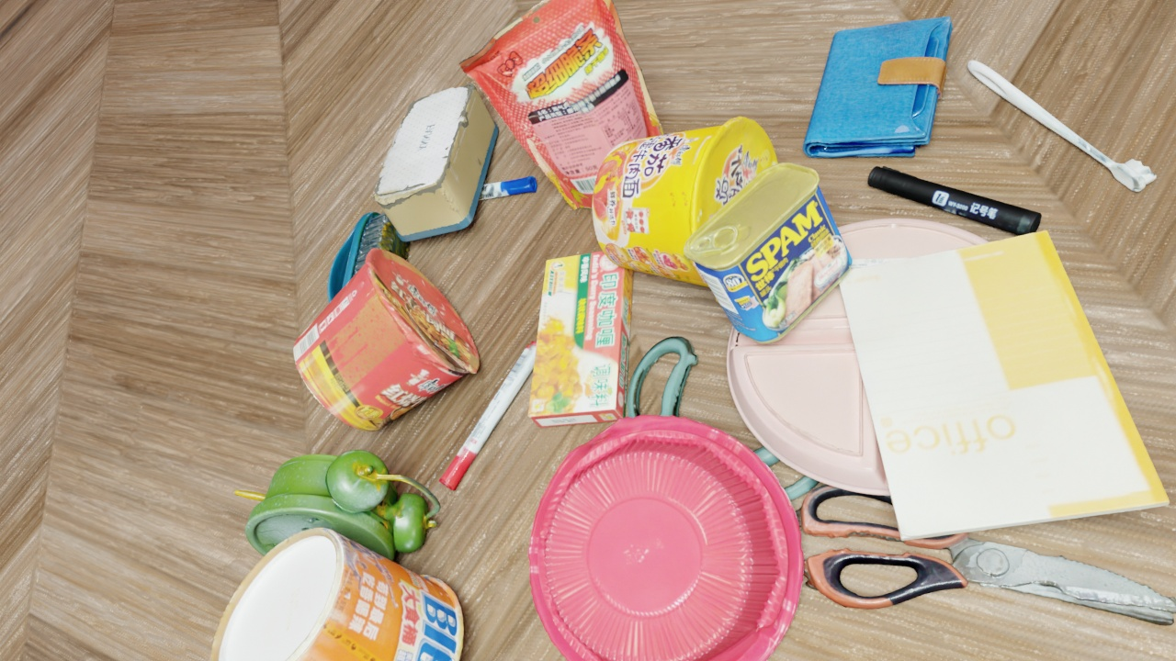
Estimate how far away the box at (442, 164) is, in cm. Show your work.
Edge pixels: (456, 87), (412, 241)
Physical size across the view ≈ 16.2 cm
Size in pixels = √((456 − 412)² + (241 − 87)²) = 160 px
Focal length ≈ 840 px
Distance from the camera = focal length × physical size / size in pixels = 840 × 16.2 / 160 = 85.0 cm
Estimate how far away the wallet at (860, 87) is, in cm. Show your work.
Edge pixels: (805, 152), (950, 19)
Physical size across the view ≈ 16.9 cm
Size in pixels = √((950 − 805)² + (152 − 19)²) = 197 px
Distance from the camera = focal length × physical size / size in pixels = 840 × 16.9 / 197 = 72.1 cm
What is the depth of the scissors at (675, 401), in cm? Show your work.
Edge pixels: (627, 387), (818, 483)
Physical size across the view ≈ 16.1 cm
Size in pixels = √((818 − 627)² + (483 − 387)²) = 214 px
Distance from the camera = focal length × physical size / size in pixels = 840 × 16.1 / 214 = 63.2 cm
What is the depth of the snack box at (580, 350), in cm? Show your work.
Edge pixels: (591, 252), (577, 424)
Physical size across the view ≈ 14.7 cm
Size in pixels = √((591 − 577)² + (424 − 252)²) = 173 px
Distance from the camera = focal length × physical size / size in pixels = 840 × 14.7 / 173 = 71.4 cm
